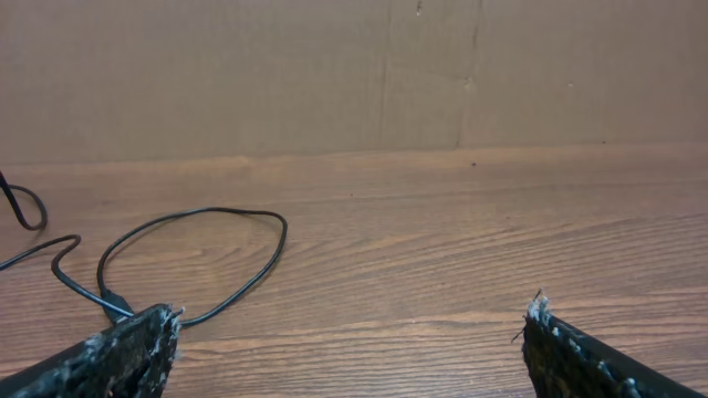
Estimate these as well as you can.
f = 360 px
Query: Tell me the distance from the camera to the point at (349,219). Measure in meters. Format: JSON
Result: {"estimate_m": 0.443}
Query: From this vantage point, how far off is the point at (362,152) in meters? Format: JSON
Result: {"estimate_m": 0.629}
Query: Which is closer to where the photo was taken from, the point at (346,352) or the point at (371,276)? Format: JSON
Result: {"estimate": "point at (346,352)"}
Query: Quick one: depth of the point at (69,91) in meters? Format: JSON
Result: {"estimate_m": 0.519}
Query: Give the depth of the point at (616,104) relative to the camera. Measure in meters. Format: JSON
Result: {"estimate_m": 0.667}
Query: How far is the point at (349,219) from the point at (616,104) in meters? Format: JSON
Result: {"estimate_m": 0.583}
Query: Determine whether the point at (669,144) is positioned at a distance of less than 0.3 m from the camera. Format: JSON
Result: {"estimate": false}
